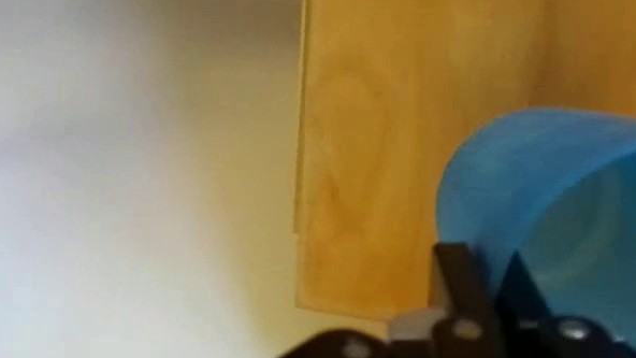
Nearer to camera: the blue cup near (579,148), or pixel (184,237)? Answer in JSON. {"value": "blue cup near (579,148)"}
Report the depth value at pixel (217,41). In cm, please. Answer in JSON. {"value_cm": 73.1}
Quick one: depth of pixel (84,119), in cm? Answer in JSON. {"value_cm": 57.3}
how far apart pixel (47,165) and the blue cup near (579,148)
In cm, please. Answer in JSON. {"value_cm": 41.8}
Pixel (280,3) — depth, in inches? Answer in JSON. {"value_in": 33.7}
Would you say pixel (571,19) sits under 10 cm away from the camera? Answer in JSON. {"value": false}
